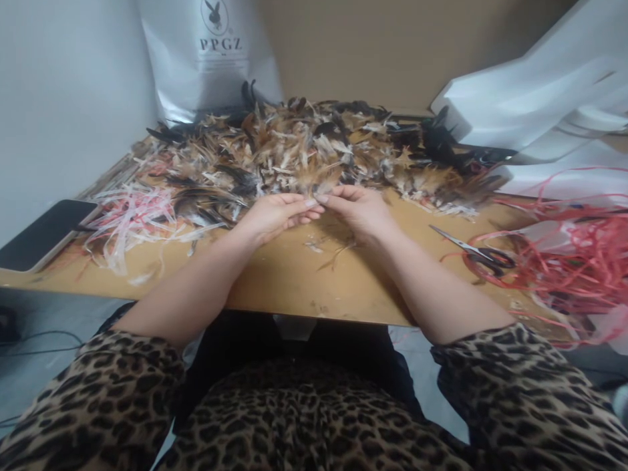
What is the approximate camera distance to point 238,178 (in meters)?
0.35

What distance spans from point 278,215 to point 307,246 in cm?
10.0

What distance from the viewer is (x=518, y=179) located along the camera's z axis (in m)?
0.46

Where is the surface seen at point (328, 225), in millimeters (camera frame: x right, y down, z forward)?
(23, -23, 381)

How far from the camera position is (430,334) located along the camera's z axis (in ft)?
0.90

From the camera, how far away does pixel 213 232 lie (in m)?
0.34

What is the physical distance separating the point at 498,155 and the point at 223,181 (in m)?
0.64

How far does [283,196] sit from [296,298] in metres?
0.19

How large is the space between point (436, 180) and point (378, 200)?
0.22 meters

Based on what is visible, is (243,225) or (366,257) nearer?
(243,225)

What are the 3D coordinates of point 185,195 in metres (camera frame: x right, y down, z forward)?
(-0.225, -0.093, 0.338)

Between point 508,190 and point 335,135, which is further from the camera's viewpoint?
point 508,190

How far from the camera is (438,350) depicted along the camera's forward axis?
0.27 meters

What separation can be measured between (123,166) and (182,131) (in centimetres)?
16.4

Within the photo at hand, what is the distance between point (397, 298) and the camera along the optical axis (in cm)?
31.8

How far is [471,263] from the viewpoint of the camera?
380mm

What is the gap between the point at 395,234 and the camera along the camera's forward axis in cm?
27.0

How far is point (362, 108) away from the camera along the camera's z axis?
0.59 metres

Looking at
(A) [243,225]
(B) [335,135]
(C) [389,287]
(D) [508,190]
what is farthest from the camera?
(D) [508,190]

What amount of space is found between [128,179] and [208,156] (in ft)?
0.56

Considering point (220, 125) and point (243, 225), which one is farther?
point (220, 125)

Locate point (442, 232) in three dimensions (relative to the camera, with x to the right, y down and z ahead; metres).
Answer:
(0.220, -0.008, 0.410)

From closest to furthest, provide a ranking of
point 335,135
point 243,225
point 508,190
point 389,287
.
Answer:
1. point 243,225
2. point 389,287
3. point 335,135
4. point 508,190
